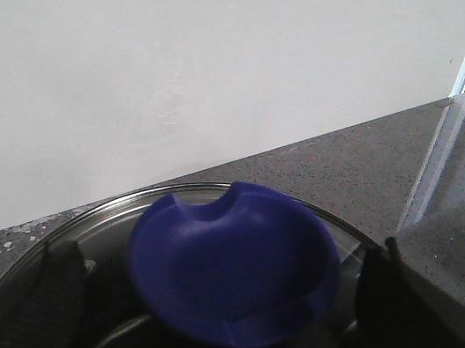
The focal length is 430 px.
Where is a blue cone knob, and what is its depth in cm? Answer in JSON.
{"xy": [237, 270], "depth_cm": 13.2}
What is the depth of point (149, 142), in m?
0.431
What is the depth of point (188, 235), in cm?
13.9
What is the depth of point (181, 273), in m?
0.128
